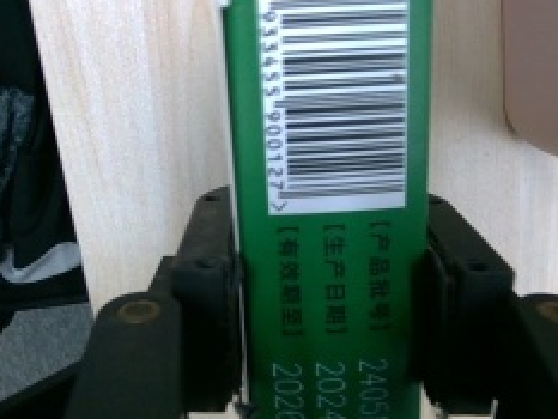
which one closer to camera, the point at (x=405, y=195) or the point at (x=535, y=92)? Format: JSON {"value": "point at (x=405, y=195)"}
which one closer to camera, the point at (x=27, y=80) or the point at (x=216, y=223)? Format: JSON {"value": "point at (x=216, y=223)"}
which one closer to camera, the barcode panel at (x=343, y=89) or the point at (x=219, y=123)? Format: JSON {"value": "barcode panel at (x=343, y=89)"}
